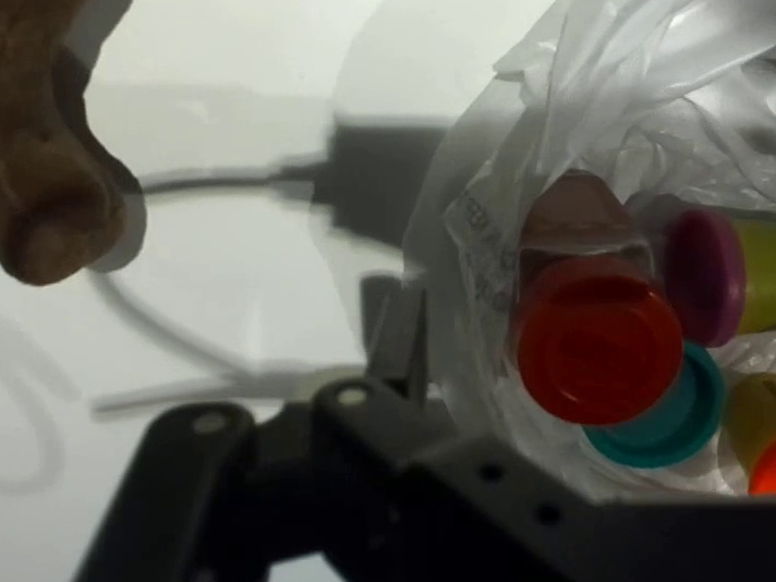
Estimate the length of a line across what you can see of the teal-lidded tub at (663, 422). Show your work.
Actual size ≈ 4.8 cm
Opposite edges: (613, 462), (720, 374)
Apparent size = √((720 - 613)² + (462 - 374)²) = 139 px
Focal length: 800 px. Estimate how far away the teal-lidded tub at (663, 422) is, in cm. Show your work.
Distance from the camera = focal length × actual size / apparent size = 800 × 4.8 / 139 = 27.6 cm
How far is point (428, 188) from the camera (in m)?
0.296
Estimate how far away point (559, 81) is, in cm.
21.3
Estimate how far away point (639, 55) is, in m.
0.251
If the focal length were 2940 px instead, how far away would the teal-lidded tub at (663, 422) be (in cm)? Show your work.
Distance from the camera = focal length × actual size / apparent size = 2940 × 4.8 / 139 = 101.5 cm
